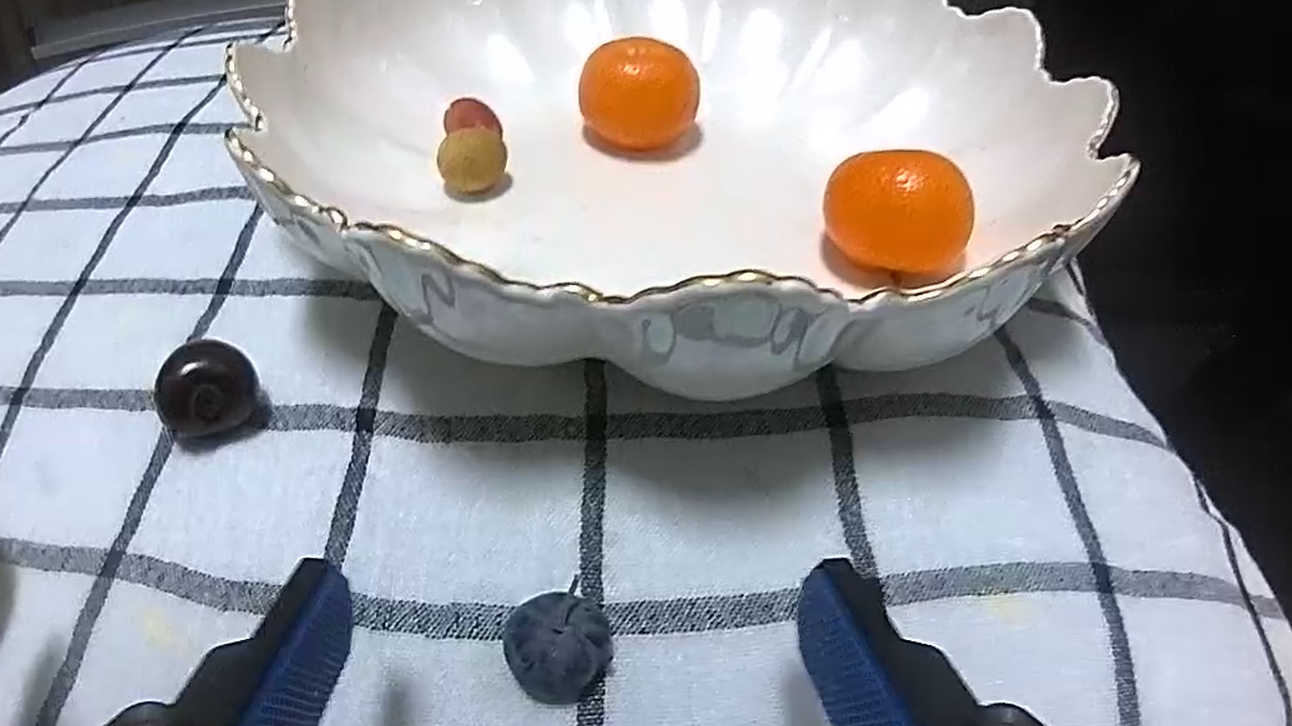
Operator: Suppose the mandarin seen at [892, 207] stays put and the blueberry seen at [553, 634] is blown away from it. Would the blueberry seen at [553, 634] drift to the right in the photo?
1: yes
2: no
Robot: 2
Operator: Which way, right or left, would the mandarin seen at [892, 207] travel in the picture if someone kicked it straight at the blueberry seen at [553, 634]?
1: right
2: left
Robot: 2
